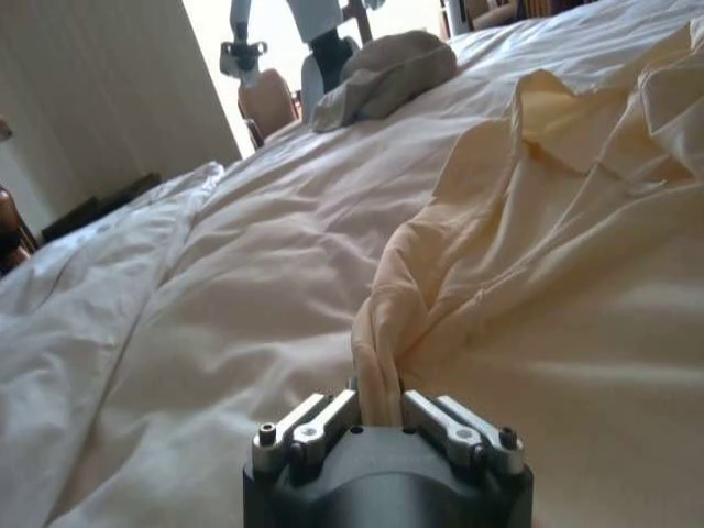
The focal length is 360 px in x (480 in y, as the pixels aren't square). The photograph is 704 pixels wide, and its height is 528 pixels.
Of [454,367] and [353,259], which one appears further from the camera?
[353,259]

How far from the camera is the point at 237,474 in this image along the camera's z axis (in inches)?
8.42

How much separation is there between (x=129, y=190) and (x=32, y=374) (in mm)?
2486

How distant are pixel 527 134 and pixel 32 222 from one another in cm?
264.7

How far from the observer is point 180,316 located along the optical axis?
413mm

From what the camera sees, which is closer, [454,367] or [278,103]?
[454,367]

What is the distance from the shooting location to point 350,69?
3.944ft

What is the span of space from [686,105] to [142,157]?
3173 millimetres

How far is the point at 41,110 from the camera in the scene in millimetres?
2512

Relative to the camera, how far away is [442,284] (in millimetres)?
253

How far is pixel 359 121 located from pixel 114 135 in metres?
2.540

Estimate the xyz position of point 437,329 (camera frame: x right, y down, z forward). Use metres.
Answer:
(0.051, 0.029, 0.226)

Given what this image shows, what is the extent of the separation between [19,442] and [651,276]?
1.535 ft

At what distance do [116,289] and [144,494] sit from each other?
1.148 ft

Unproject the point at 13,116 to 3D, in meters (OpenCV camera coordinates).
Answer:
(-2.141, -0.708, 2.220)

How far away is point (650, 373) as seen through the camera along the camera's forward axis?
15.9 centimetres

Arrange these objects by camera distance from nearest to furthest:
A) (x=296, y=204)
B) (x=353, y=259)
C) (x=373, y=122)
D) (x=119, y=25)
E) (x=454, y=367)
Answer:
(x=454, y=367), (x=353, y=259), (x=296, y=204), (x=373, y=122), (x=119, y=25)

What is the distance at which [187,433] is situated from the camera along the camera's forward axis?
0.269 metres

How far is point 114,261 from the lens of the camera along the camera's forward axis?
0.606 meters

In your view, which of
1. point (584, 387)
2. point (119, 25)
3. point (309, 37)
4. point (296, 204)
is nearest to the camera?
point (584, 387)

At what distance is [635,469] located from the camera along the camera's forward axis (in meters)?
0.134

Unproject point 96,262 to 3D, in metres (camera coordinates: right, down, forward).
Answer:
(-0.452, -0.007, 0.614)

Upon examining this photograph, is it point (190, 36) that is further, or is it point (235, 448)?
point (190, 36)
